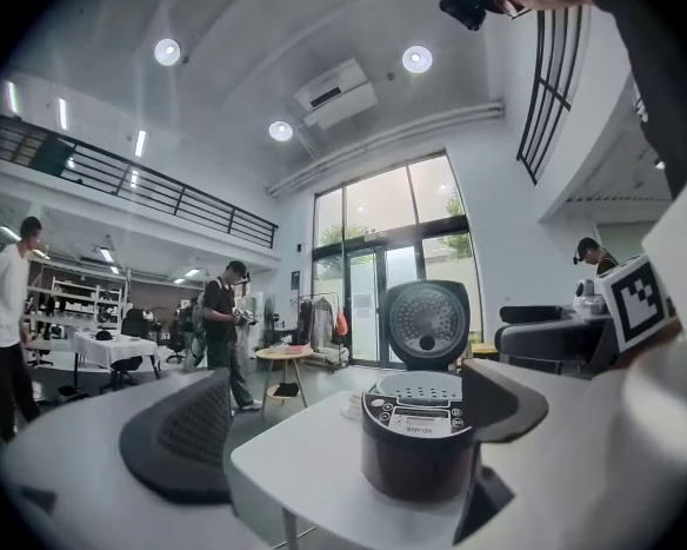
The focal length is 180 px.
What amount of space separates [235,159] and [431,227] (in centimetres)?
498.9

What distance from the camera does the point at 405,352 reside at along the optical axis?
0.509 meters

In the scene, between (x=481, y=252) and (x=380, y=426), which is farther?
(x=481, y=252)

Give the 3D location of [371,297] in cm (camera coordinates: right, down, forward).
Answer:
(55.2, 44.9, 348.8)

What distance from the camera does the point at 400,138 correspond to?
314.8 centimetres

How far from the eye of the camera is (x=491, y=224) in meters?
2.301

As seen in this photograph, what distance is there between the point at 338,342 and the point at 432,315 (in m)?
2.989

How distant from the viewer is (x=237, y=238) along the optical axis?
3.650 meters

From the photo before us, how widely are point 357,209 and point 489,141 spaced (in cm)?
319.8

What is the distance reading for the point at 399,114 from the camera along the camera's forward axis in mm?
3181

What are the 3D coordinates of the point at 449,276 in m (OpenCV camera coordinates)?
(1.846, 0.016, 2.788)

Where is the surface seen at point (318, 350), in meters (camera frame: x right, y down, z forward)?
(-0.595, 1.750, 3.913)

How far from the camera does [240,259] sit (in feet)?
12.457

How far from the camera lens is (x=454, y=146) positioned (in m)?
2.760

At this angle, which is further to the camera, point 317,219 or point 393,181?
point 317,219

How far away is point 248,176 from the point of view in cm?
420.5

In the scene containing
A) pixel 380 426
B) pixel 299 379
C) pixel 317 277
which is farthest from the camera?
pixel 317 277

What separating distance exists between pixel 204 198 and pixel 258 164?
6.373ft

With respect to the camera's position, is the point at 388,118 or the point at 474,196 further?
the point at 388,118

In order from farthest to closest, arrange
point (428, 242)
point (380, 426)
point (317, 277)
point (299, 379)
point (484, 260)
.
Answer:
point (317, 277) → point (428, 242) → point (484, 260) → point (299, 379) → point (380, 426)

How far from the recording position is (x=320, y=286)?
13.730 ft

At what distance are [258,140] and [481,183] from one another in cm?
537.6

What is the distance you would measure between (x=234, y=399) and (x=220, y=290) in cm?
134.3
